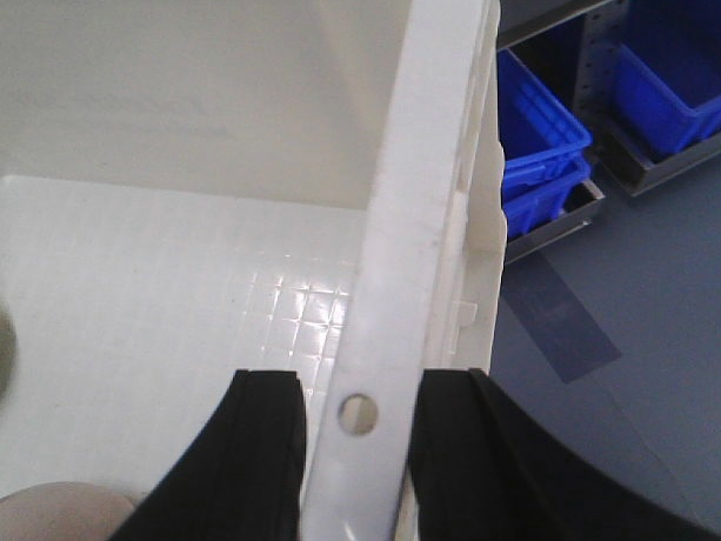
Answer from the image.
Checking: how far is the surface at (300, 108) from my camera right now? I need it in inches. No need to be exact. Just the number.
11
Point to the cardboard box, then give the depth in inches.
Not found
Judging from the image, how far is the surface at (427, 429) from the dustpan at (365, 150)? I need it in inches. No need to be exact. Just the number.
No dustpan in this image
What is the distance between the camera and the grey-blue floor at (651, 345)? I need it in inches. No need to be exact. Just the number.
47
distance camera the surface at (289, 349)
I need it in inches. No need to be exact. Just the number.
14
